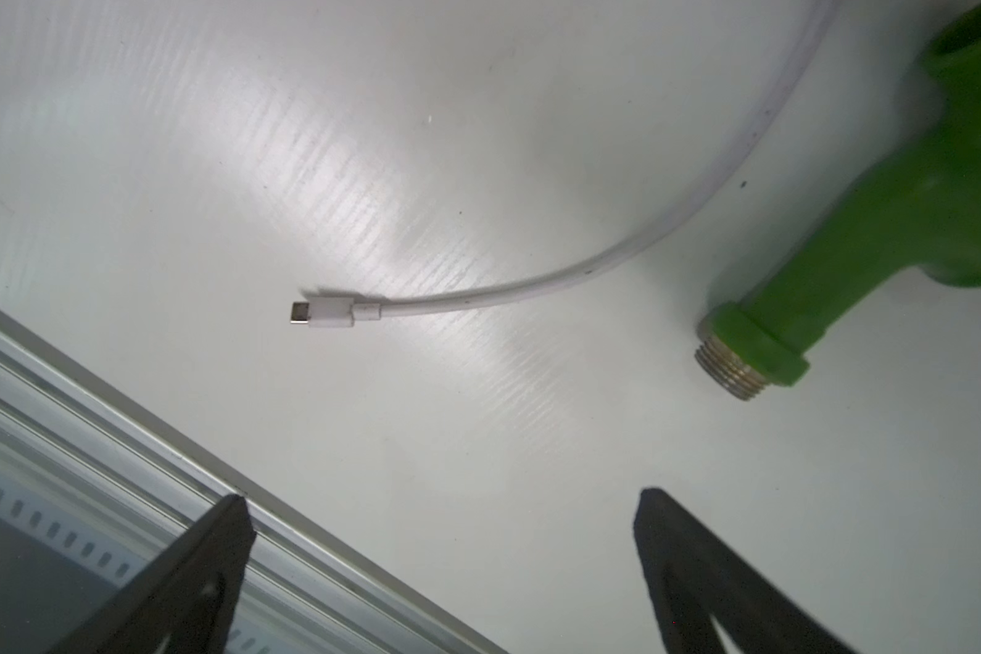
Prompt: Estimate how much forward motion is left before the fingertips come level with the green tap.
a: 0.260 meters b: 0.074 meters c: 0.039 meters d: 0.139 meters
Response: c

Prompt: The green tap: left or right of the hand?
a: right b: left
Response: a

